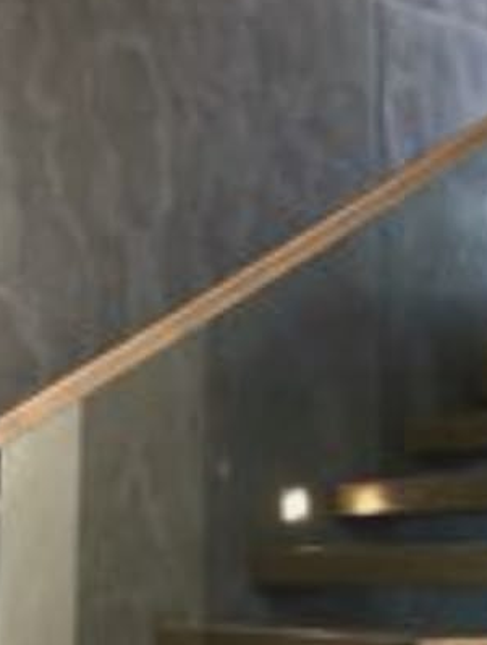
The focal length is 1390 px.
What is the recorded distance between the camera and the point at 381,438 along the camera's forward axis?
3264 millimetres

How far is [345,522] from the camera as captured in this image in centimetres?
308

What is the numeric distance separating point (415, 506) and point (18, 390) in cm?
105

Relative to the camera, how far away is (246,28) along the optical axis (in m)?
4.12

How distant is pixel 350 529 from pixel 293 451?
0.72 ft

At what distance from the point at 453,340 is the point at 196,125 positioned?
0.99 meters

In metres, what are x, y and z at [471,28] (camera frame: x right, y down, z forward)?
(0.76, -0.98, 4.67)

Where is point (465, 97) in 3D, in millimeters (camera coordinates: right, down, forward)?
(733, -740, 4612)

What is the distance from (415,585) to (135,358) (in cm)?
83

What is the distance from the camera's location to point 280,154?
13.5 feet

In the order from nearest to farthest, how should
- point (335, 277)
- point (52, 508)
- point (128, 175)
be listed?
point (52, 508) < point (335, 277) < point (128, 175)

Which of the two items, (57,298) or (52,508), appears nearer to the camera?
(52,508)

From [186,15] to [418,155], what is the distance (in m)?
0.91

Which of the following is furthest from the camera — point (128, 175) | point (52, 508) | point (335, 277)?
point (128, 175)

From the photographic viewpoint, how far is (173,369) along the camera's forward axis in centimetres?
284

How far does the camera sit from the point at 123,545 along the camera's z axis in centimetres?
280

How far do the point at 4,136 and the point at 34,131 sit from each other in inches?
3.5

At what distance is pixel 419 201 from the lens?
341 centimetres

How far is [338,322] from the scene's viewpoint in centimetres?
328

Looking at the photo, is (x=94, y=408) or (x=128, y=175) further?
(x=128, y=175)

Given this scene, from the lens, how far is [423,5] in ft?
15.0

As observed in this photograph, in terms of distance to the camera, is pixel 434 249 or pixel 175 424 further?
pixel 434 249

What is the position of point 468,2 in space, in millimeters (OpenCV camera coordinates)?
(752, -1065, 4683)
